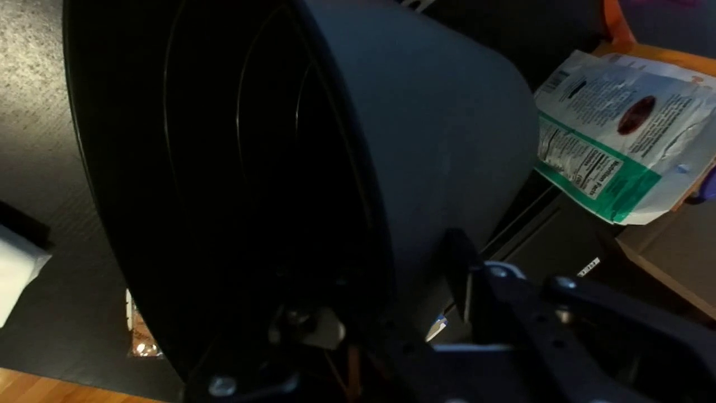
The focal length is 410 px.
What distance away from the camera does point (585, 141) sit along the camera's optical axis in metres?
0.45

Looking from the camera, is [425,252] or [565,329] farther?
[425,252]

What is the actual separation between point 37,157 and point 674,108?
22.16 inches

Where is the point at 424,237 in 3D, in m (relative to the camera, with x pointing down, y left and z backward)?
(0.011, -0.021, -0.136)

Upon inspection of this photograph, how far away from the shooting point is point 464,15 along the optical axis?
16.43 inches

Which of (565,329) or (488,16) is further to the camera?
(488,16)

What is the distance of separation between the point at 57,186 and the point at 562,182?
0.50m

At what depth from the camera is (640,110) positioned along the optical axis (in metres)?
0.41

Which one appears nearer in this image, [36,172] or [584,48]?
[36,172]

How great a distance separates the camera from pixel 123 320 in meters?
0.46

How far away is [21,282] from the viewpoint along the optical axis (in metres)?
0.34

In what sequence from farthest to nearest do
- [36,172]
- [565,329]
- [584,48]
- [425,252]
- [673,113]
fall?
1. [584,48]
2. [673,113]
3. [36,172]
4. [425,252]
5. [565,329]

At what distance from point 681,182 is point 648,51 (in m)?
0.18

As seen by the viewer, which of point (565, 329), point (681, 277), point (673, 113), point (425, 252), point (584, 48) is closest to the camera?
point (565, 329)

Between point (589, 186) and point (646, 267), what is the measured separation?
1.565 ft

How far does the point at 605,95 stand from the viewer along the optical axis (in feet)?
1.48

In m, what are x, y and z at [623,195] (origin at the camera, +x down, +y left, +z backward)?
(-0.008, -0.265, -0.412)

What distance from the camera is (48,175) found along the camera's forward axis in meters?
0.34

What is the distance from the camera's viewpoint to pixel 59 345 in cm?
44.2

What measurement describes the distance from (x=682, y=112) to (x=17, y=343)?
69.1 centimetres

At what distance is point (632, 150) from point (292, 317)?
0.43m

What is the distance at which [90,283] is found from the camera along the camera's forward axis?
41.4 centimetres

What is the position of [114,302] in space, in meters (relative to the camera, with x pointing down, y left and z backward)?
(0.106, 0.263, -0.440)
